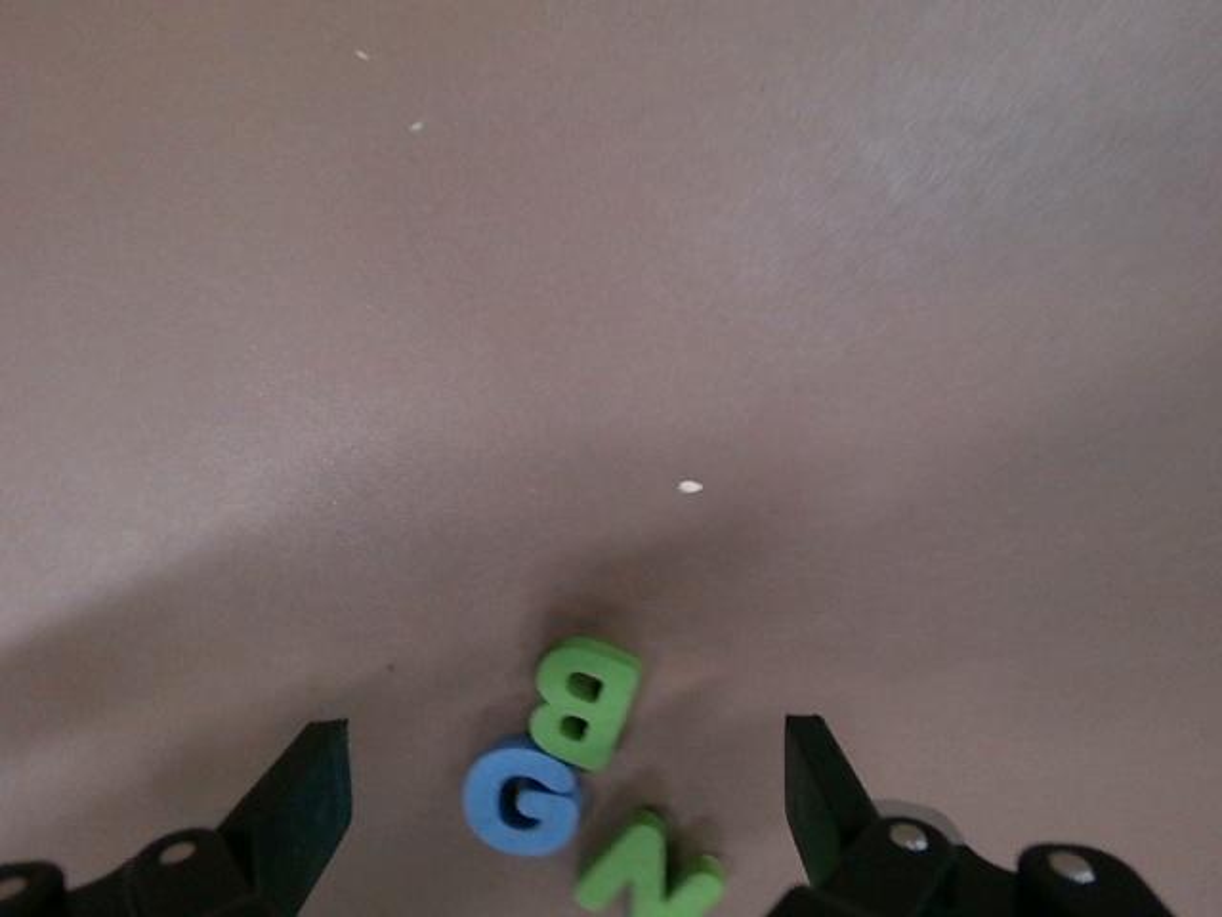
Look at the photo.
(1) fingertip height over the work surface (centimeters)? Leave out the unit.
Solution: 3.2
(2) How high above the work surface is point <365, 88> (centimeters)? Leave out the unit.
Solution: 0.0
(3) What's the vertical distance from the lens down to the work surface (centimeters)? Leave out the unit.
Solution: 18.4
